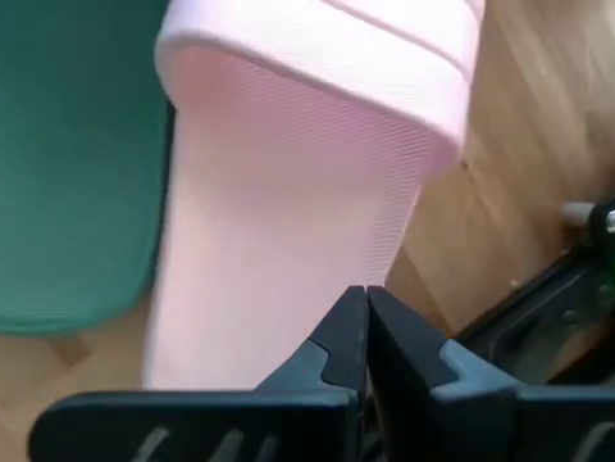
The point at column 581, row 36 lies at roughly 199 mm from the camera.
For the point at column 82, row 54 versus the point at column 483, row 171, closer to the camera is the point at column 82, row 54.
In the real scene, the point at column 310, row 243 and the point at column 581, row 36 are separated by 172 mm, point to point.
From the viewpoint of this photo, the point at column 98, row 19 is 156 mm away.
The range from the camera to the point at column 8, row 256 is 163 mm.
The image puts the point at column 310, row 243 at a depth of 174 mm.
